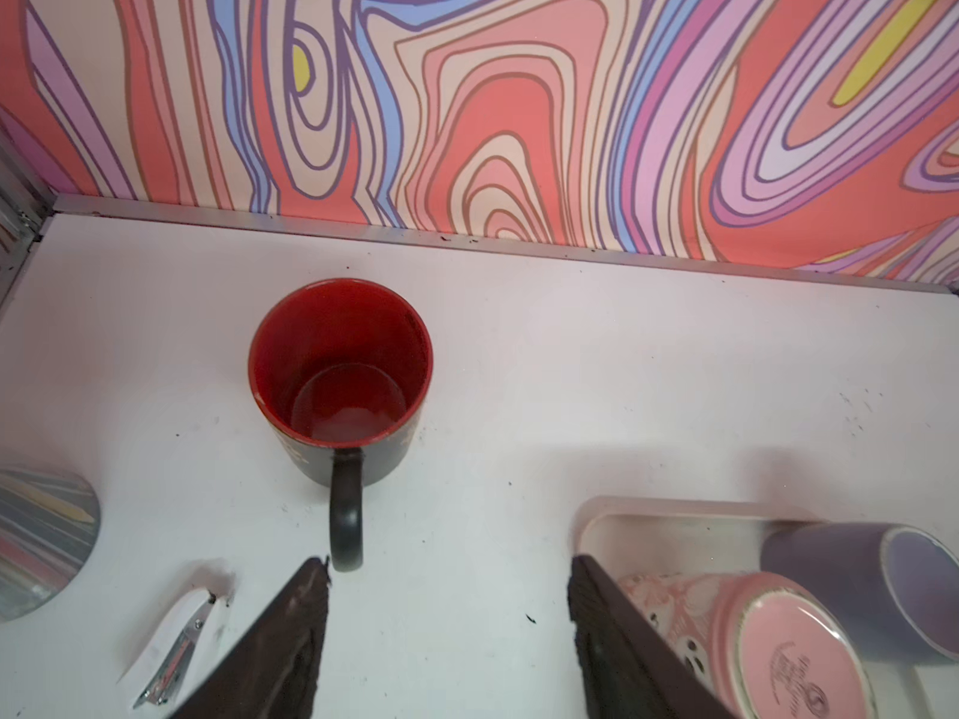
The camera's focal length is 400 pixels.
Do we move right or left to line up with the tray at pixel (x=639, y=535)?
Answer: right
What is the forward (approach-axis) distance from the jaw tips to the tray at pixel (x=639, y=535)?
Answer: 6.6 inches
